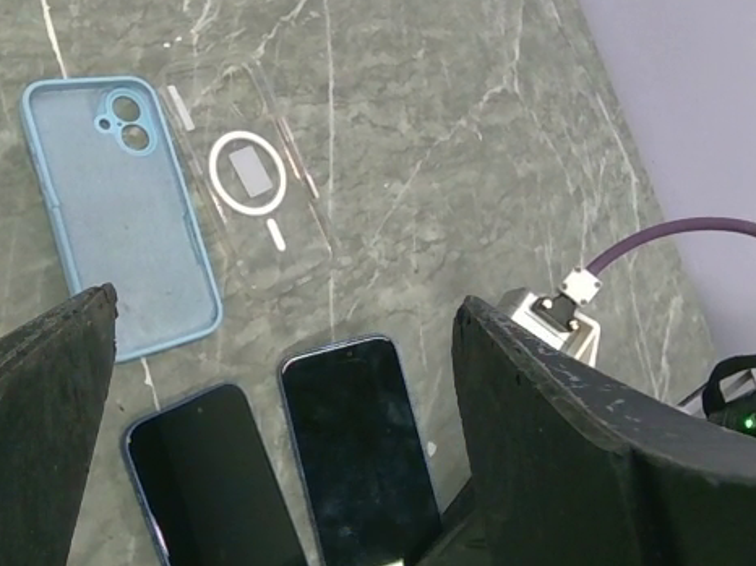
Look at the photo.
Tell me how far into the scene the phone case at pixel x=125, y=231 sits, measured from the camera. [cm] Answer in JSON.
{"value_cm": 37.4}
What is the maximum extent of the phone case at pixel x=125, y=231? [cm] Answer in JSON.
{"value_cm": 15.4}
